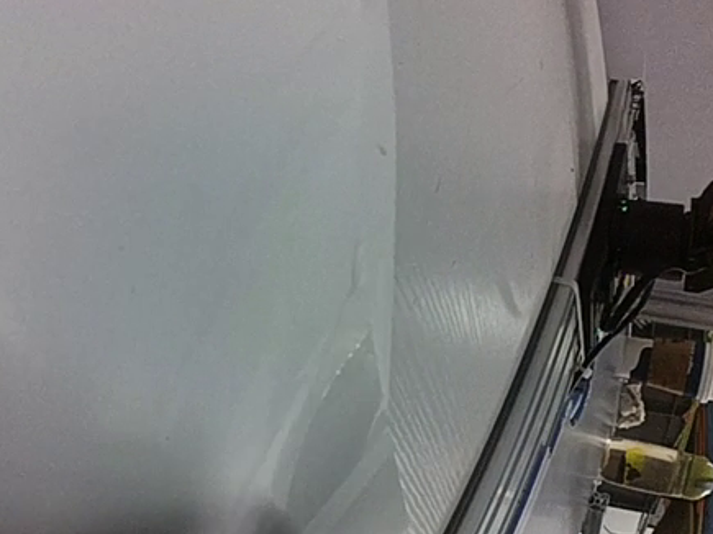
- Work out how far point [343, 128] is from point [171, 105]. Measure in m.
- approx 0.054 meters
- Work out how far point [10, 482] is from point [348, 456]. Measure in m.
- approx 0.102 meters
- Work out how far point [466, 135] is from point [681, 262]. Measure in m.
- approx 0.273 meters
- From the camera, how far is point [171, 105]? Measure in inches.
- Depth: 3.7 inches.
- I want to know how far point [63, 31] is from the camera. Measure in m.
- 0.075 meters from the camera.
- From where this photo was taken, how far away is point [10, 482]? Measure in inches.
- I'd say 2.9 inches.
